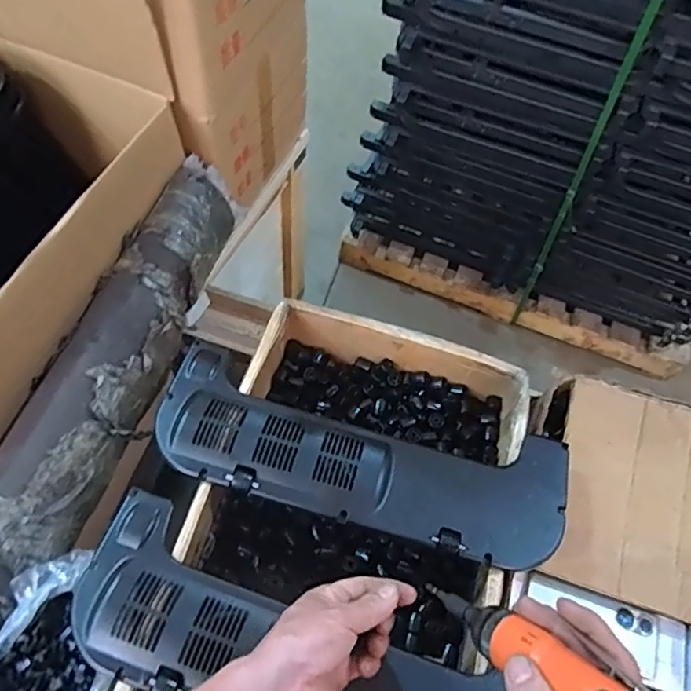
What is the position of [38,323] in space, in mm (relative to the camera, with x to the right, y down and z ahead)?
(-361, -25, 662)

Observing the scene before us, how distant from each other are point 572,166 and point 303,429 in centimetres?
96.9

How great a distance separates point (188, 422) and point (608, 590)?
531mm

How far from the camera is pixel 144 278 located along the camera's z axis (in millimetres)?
753

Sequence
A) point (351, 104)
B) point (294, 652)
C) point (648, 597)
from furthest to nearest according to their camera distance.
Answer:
point (351, 104), point (648, 597), point (294, 652)

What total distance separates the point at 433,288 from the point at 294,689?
143.1cm

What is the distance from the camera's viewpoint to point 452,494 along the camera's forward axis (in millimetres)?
640

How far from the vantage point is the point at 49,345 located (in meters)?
0.694

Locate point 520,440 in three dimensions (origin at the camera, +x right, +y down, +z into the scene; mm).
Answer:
(213, 116, 686)

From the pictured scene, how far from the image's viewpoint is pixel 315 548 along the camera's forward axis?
0.745m

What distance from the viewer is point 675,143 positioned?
3.710 ft

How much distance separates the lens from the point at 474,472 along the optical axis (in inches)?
25.87

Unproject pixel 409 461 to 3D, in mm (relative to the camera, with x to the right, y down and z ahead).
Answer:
(75, 135, 656)

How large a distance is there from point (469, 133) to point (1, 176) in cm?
95.9

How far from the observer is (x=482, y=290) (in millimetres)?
1773

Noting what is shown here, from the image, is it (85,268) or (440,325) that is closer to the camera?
(85,268)

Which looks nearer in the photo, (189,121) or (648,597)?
(648,597)

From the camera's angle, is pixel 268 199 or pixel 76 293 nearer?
pixel 76 293

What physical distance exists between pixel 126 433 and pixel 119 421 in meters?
0.018

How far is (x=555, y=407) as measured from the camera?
772 millimetres

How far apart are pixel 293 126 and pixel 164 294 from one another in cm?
52.2

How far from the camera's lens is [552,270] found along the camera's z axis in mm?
1695

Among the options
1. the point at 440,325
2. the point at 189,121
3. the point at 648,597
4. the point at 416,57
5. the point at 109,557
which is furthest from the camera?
the point at 440,325
